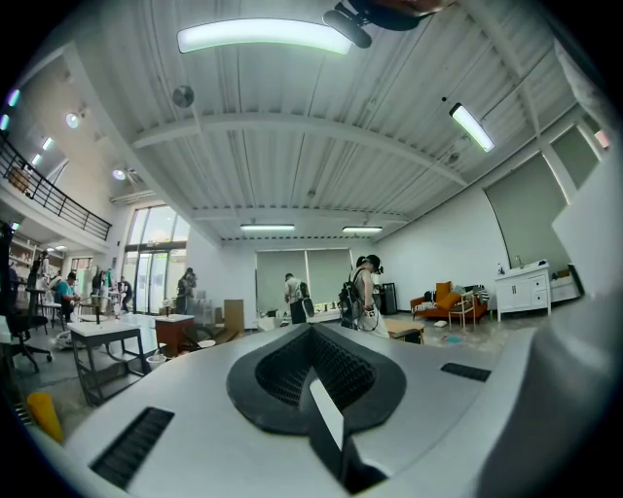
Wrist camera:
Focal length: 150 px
**With the point at (322, 123) as zero, what's the depth of the point at (254, 270)?
(A) 3.20 metres
(B) 15.40 metres
(C) 7.02 metres**
A

**Estimate the real-world distance between the point at (368, 221) and the point at (252, 185).
(A) 6.02 metres
(B) 0.64 metres
(C) 2.85 metres
(D) 1.35 metres**
C

**Please report the distance between the lens and the point at (252, 185).
(A) 2.30 metres
(B) 4.39 metres**
A

